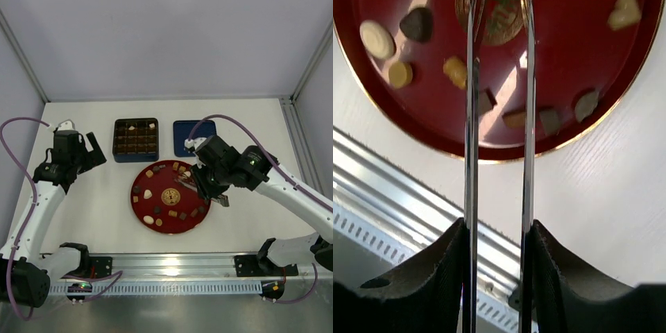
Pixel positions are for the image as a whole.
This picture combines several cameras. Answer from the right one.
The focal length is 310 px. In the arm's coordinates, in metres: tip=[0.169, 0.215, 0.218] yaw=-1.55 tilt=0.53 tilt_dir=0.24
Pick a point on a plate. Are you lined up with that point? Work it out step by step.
Plate: at (566, 58)
Where the gripper would land: (524, 137)
Gap right in the image: about 0.039 m
Gap up in the image: about 0.079 m
Image right, in the arm's axes = (cos(yaw), sin(yaw)) = (cos(-1.55), sin(-1.55)) = (0.021, -1.000)
Image up, in the arm's axes = (-sin(yaw), cos(yaw)) = (1.000, 0.021)
Move = gap right * image right + gap up * image up = 0.039 * (0.021, -1.000) + 0.079 * (1.000, 0.021) = (0.080, -0.037) m
Goal = tip + move = (0.169, 0.215) + (0.080, -0.037) = (0.249, 0.178) m
Length of the move = sqrt(0.080^2 + (-0.037)^2) = 0.088 m
Lined up (within 0.02 m)? 0.088 >= 0.02, so no
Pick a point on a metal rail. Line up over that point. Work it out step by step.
Metal rail: at (368, 193)
Where the gripper would land: (524, 137)
Gap right in the image: about -0.196 m
Gap up in the image: about -0.080 m
Image right, in the arm's axes = (cos(yaw), sin(yaw)) = (cos(-1.55), sin(-1.55)) = (0.021, -1.000)
Image up, in the arm's axes = (-sin(yaw), cos(yaw)) = (1.000, 0.021)
Move = gap right * image right + gap up * image up = -0.196 * (0.021, -1.000) + (-0.080) * (1.000, 0.021) = (-0.084, 0.194) m
Goal = tip + move = (0.169, 0.215) + (-0.084, 0.194) = (0.085, 0.409) m
Length of the move = sqrt((-0.084)^2 + 0.194^2) = 0.211 m
Lined up before moving (within 0.02 m)? 0.211 >= 0.02, so no
